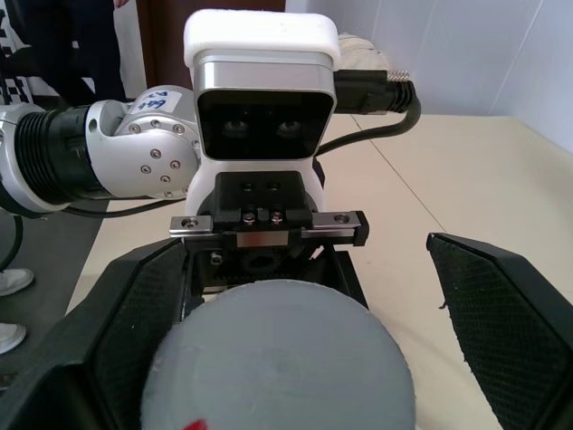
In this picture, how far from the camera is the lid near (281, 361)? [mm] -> 64mm.
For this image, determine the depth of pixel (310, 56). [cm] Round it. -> 11cm.
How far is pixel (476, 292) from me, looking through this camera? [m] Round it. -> 0.08m.
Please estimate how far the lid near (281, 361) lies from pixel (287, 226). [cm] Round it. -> 7cm.
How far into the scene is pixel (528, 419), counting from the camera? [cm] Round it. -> 6cm.
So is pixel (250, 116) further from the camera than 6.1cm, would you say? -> Yes.
